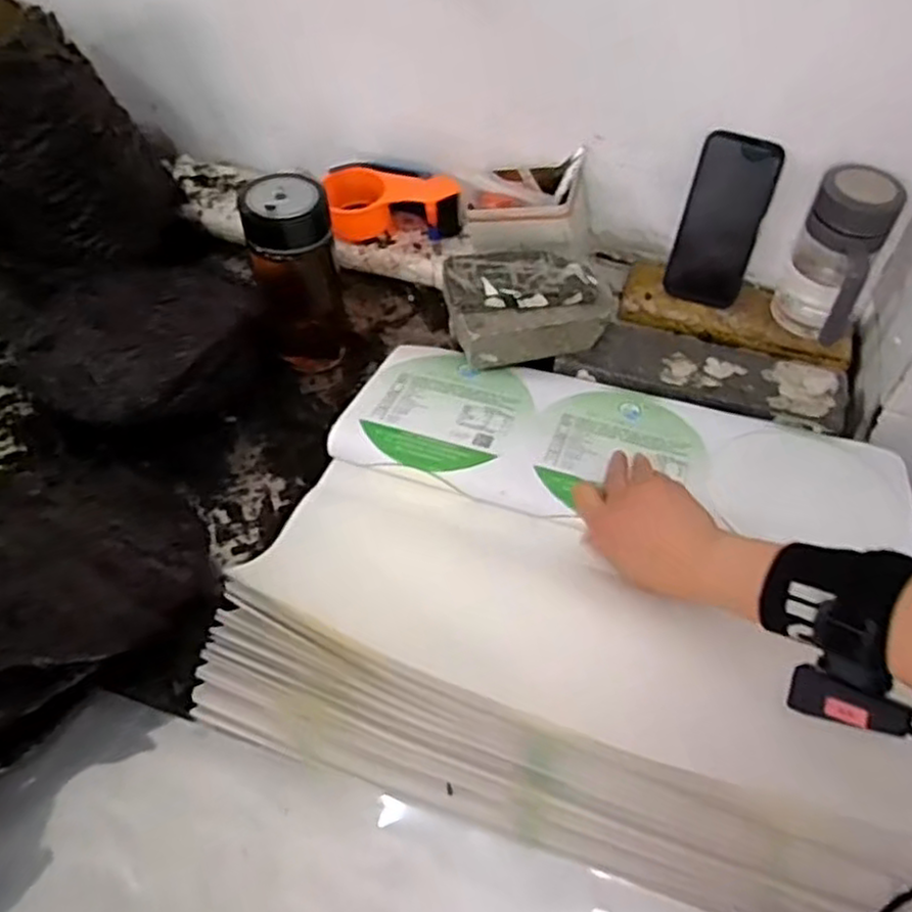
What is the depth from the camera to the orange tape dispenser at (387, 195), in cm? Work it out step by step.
Opposite edges: (327, 203), (460, 203)
Actual size across the view ≈ 14.8 cm
Size in pixels = 460 - 327 = 133 px
Focal length ≈ 740 px
Depth = focal length × actual size / size in pixels = 740 × 14.8 / 133 = 82.3 cm
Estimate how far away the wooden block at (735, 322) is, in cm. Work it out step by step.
Opposite edges: (621, 290), (851, 342)
Actual size across the view ≈ 25.4 cm
Size in pixels = √((851 - 621)² + (342 - 290)²) = 236 px
Depth = focal length × actual size / size in pixels = 740 × 25.4 / 236 = 79.6 cm
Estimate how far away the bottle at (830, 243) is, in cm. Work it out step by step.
Opposite edges: (873, 166), (797, 336)
Actual size across the view ≈ 18.0 cm
Size in pixels = √((873 - 797)² + (336 - 166)²) = 186 px
Depth = focal length × actual size / size in pixels = 740 × 18.0 / 186 = 71.6 cm
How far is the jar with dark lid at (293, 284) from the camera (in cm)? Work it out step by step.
Opposite edges: (276, 173), (315, 370)
Actual size across the view ≈ 19.3 cm
Size in pixels = √((315 - 276)² + (370 - 173)²) = 201 px
Depth = focal length × actual size / size in pixels = 740 × 19.3 / 201 = 71.1 cm
